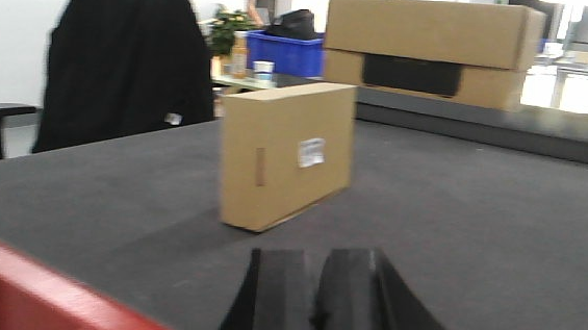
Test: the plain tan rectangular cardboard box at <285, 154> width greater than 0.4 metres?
No
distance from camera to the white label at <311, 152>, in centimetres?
I'd estimate 61.0 centimetres.
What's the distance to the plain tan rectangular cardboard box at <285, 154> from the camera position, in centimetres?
Its depth is about 56.4 centimetres.
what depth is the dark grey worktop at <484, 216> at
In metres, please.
It's roughly 0.677 metres from the lens.
